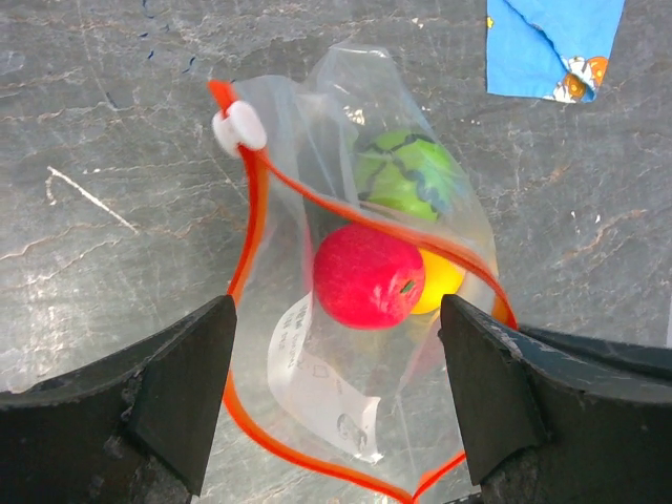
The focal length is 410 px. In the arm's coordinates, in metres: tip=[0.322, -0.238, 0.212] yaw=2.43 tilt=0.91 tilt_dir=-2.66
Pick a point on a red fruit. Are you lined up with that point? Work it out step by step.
Red fruit: pixel (364, 277)
Going straight down, the gripper lands at: (233, 264)
Offset right in the image ≈ 0.068 m
Offset up in the image ≈ -0.005 m
Image right, in the arm's axes = (cos(yaw), sin(yaw)) = (cos(2.43), sin(2.43)) = (-0.757, 0.653)
Image up, in the arm's axes = (-sin(yaw), cos(yaw)) = (-0.653, -0.757)
Move = offset right × image right + offset up × image up = 0.068 × (-0.757, 0.653) + (-0.005) × (-0.653, -0.757) = (-0.048, 0.048) m
Target = tip + move = (0.322, -0.238) + (-0.048, 0.048) = (0.274, -0.190) m
Length of the move = √((-0.048)² + 0.048²) = 0.068 m
Lined up (within 0.02 m)? 0.068 ≥ 0.02, so no
